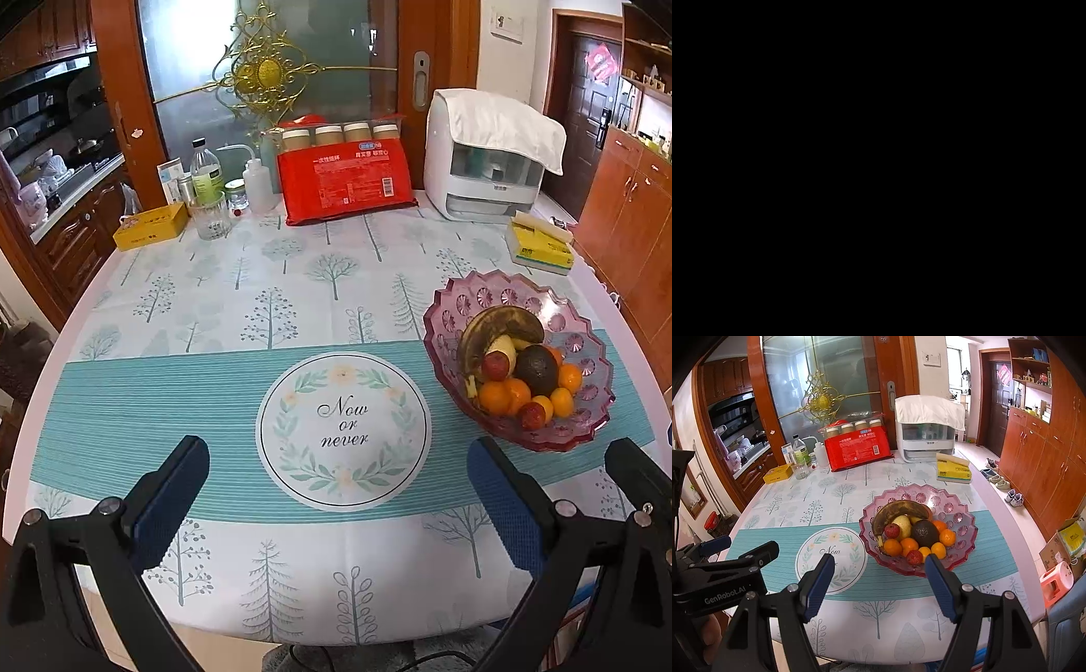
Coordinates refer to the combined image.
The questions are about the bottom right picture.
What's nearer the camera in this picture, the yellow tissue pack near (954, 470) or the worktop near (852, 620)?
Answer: the worktop
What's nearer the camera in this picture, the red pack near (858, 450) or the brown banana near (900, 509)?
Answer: the brown banana
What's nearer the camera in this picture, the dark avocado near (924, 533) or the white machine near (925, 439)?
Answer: the dark avocado
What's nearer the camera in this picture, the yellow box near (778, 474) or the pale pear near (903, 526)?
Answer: the pale pear
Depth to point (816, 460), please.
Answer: 30.5 inches
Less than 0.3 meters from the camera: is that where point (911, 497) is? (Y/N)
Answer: N
